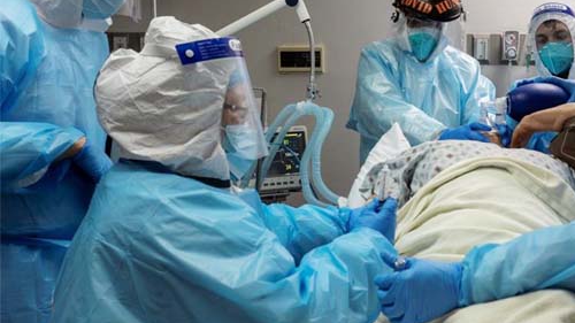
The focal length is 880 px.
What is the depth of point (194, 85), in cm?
144.5
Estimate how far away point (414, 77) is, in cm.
278.0
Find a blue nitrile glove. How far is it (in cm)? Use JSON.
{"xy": [419, 291], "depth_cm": 139.3}
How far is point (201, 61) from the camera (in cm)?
144.6
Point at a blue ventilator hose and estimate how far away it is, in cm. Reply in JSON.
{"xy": [308, 154], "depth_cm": 240.3}
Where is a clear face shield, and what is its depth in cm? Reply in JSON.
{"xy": [234, 105], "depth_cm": 153.6}
